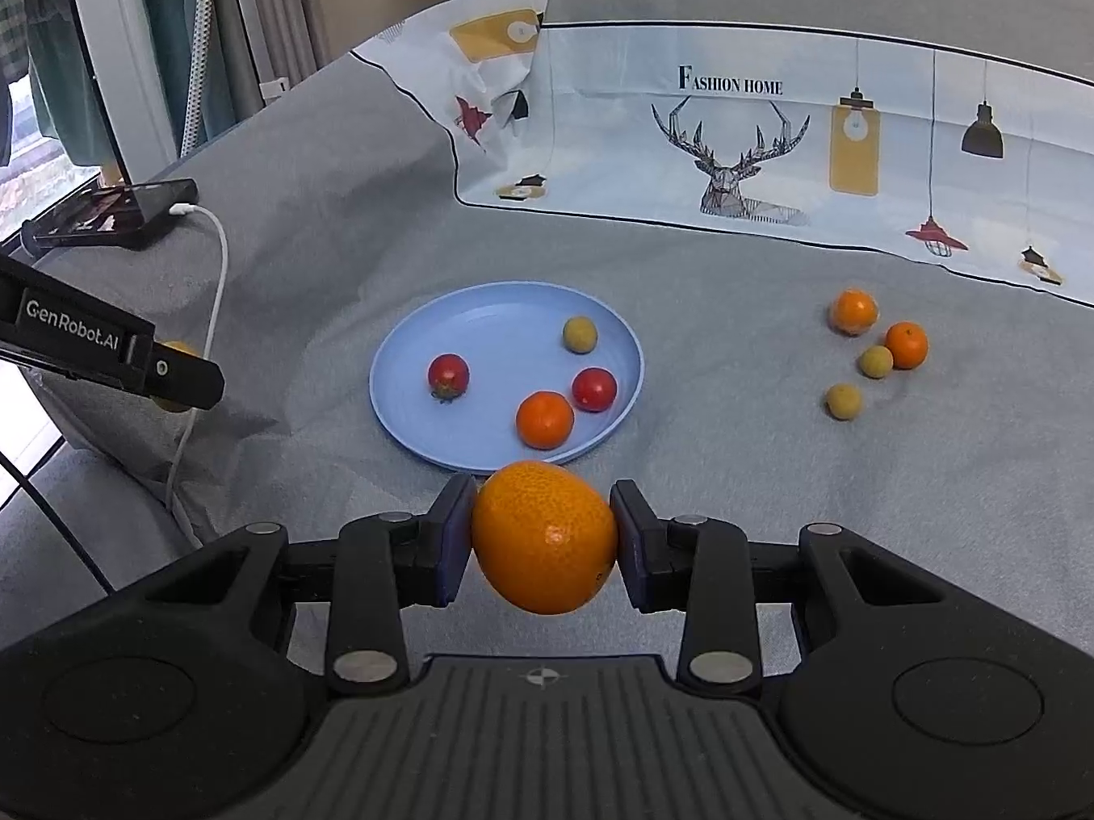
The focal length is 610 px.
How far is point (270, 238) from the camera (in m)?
0.42
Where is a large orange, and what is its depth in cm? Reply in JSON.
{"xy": [544, 538], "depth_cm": 11.4}
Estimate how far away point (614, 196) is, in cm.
66.0
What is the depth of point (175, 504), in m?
0.34
